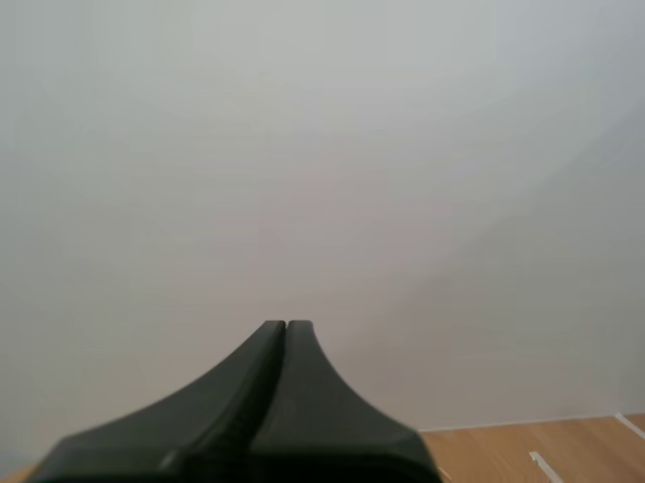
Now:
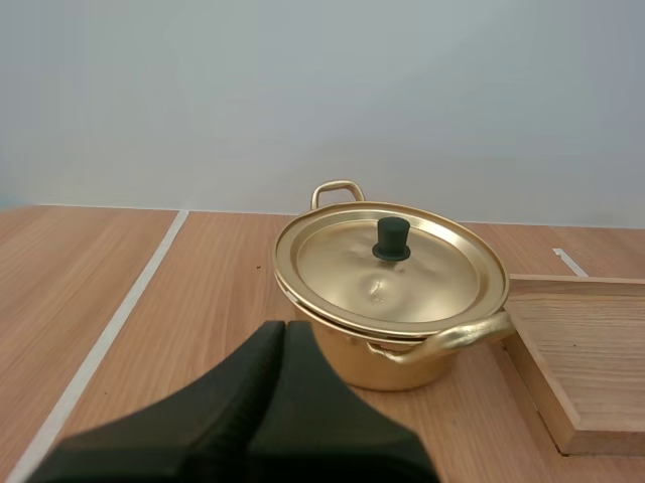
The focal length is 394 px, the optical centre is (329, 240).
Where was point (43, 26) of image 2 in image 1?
[84, 316]
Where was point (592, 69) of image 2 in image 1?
[515, 297]
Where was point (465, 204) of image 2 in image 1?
[442, 414]
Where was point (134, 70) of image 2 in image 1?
[151, 339]
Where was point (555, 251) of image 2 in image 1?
[532, 455]
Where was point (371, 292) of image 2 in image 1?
out of view
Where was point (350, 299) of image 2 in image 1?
out of view
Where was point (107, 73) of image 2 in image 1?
[129, 343]
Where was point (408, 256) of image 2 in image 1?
out of view
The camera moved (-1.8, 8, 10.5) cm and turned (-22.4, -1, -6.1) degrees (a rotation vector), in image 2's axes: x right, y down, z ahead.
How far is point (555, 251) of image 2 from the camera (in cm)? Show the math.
Same point in image 1: (532, 455)
Lens distortion: small
Corrected for the turn = (532, 455) rotated by (22.4, 1, 6.1) degrees = (501, 302)
Parallax in x = 501 - 555 = -54 px
Pixels from centre = 501 - 329 = 172 px
Depth = (focal length * move right - pixels from centre * move ahead) / parallax = (394 * (-1.8) - 172 * 10.5) / (-54) = (-709.2 - 1806) / (-54) = -2515.2 / (-54) = 46.6 cm
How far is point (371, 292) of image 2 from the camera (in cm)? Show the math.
Same point in image 1: out of view, so can't triangulate
Depth ~ 25.4 cm
